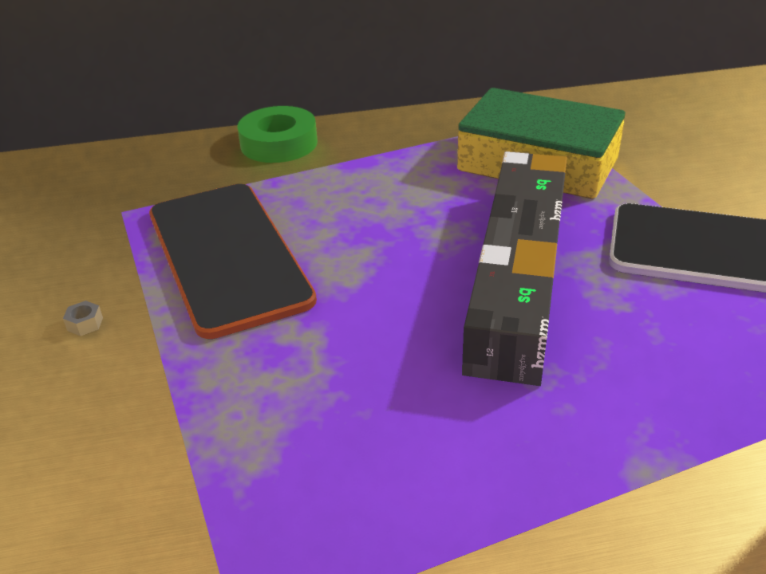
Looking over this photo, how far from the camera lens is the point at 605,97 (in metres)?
0.726

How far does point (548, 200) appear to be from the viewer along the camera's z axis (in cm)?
52.5

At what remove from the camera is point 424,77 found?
0.928 meters

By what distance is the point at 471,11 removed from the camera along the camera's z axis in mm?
890

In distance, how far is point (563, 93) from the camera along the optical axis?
28.95 inches

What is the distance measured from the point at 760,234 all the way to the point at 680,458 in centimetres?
20.7

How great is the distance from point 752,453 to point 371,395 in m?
0.197

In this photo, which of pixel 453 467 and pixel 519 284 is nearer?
pixel 453 467

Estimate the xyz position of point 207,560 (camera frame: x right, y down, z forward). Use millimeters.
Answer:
(-80, 124, 366)

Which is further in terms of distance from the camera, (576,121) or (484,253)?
(576,121)

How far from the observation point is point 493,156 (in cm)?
60.8

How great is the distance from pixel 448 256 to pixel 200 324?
170mm

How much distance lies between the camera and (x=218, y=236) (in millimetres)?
557

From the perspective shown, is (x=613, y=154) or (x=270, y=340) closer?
(x=270, y=340)

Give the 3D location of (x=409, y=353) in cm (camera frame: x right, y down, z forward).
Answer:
(1.6, 3.9, 46.9)

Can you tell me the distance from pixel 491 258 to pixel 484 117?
0.582 feet

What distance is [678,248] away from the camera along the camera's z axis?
0.528 m

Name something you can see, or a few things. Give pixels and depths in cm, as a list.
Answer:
- sponge (542, 135): 58.8 cm
- nut (83, 318): 48.9 cm
